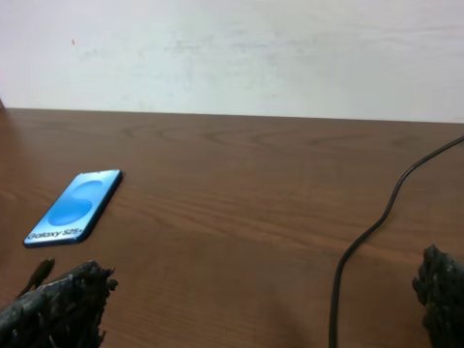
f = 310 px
The phone seen at (64, 227) sits 15 in from the gripper's fingertips.
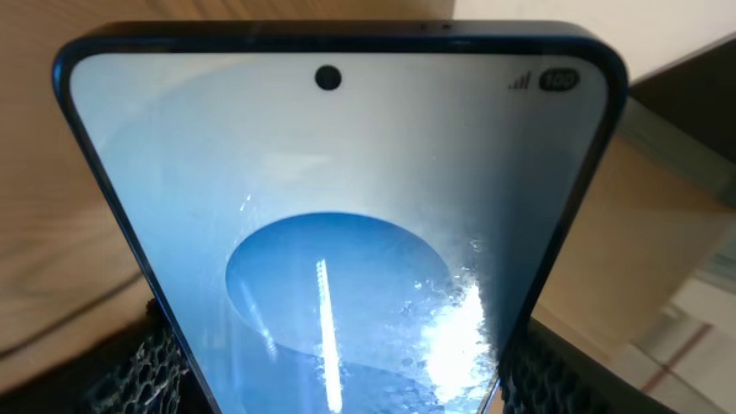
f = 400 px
The phone seen at (344, 165) sits 2 in from the gripper's fingertips.
